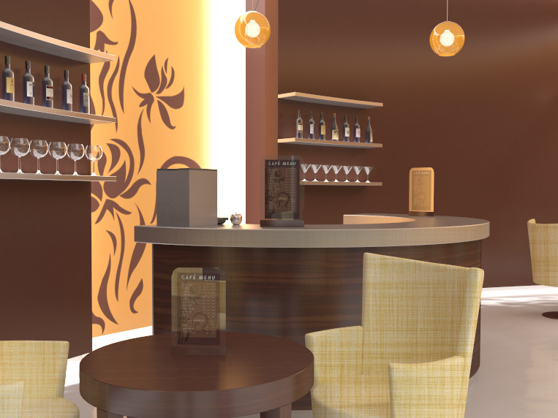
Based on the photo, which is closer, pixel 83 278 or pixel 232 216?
pixel 232 216

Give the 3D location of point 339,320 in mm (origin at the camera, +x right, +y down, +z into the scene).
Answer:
(338, 622, 3605)

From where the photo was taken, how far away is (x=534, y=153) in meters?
8.28

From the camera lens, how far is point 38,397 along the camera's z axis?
2.65m

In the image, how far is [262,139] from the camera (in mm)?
7665

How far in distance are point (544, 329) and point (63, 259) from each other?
4.39m

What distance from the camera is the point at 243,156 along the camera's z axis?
725 centimetres

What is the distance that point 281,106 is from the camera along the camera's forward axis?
6.54 metres

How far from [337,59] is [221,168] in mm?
1726

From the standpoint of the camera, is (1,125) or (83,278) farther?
(83,278)

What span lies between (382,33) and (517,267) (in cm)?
345

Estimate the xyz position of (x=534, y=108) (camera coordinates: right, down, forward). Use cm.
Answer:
(328, -129, 826)

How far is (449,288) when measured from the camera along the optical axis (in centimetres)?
280

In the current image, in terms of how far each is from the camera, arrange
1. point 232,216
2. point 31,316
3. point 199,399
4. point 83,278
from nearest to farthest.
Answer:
point 199,399 → point 232,216 → point 31,316 → point 83,278

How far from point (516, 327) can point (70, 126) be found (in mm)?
4460

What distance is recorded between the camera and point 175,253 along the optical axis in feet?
12.3

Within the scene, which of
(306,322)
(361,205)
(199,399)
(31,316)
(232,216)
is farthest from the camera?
(361,205)

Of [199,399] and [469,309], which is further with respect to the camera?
[469,309]

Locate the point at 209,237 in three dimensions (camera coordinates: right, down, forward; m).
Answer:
(-0.38, 0.16, 3.60)

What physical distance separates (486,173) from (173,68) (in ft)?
13.5

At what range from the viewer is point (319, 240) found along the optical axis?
353cm

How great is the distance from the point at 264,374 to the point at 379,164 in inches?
214

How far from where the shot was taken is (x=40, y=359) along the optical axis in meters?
2.71
